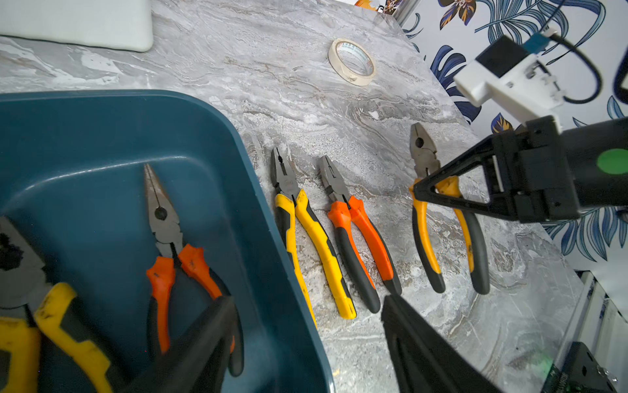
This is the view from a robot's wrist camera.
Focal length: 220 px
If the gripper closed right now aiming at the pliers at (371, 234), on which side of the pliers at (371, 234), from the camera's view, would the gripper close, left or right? Left.
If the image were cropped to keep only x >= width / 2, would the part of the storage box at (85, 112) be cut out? Yes.
